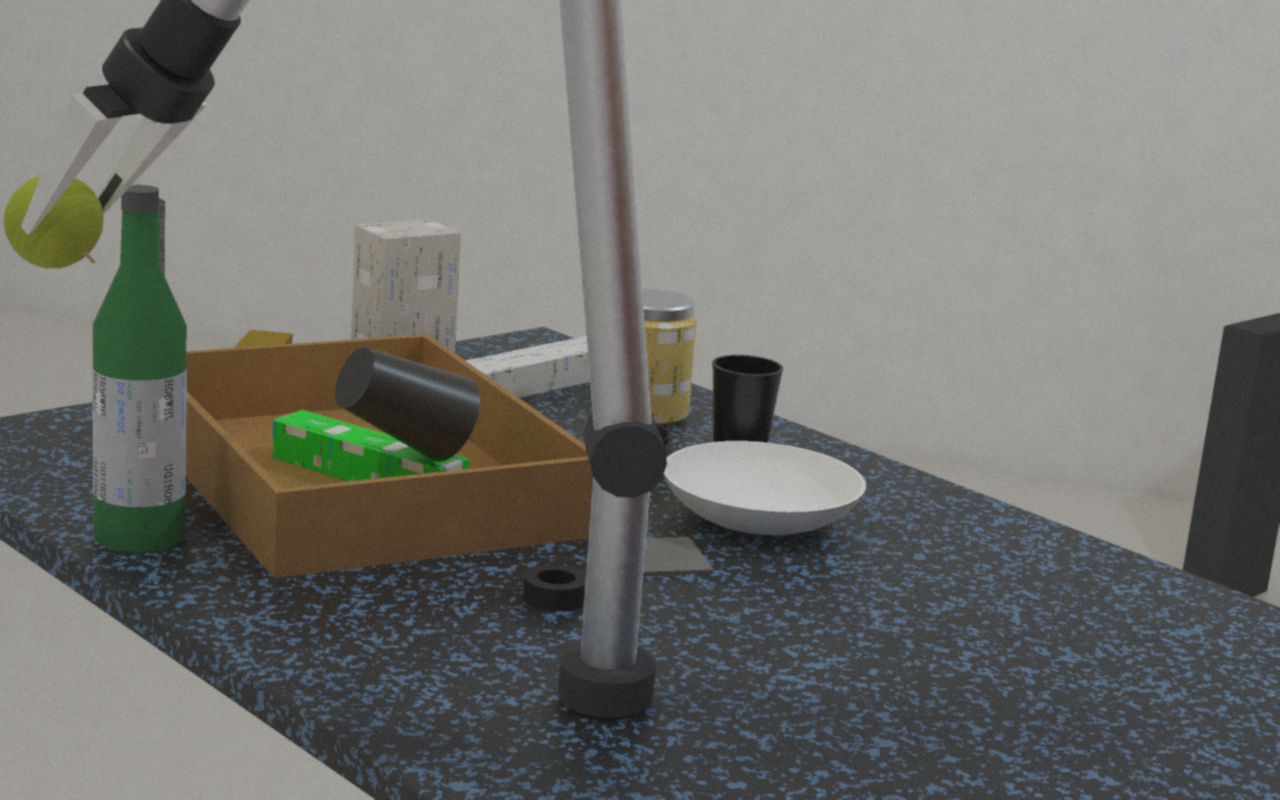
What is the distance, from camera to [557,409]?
84.07 inches

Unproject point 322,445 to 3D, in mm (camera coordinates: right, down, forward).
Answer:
(-296, 42, 1878)

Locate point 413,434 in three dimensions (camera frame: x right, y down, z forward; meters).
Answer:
(-0.201, 0.031, 1.781)

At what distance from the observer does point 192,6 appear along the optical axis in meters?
1.227

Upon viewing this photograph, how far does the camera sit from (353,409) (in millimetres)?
1756

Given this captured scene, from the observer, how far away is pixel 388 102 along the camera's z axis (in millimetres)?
5010

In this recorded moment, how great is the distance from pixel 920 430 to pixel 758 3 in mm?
1084

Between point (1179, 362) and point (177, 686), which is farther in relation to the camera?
point (1179, 362)

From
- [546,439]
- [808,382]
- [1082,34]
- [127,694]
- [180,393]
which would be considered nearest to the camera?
[180,393]

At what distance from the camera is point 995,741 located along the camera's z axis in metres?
1.467

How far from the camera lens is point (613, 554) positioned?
142.5 cm

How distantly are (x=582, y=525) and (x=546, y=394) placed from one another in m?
0.421

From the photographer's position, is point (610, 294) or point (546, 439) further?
point (546, 439)

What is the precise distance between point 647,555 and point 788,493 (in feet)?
0.716

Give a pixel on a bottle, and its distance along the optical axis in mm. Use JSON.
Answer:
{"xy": [139, 393], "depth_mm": 1641}

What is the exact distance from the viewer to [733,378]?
6.374 feet

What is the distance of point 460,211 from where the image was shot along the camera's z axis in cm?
503.2

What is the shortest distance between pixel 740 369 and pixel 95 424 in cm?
64.9
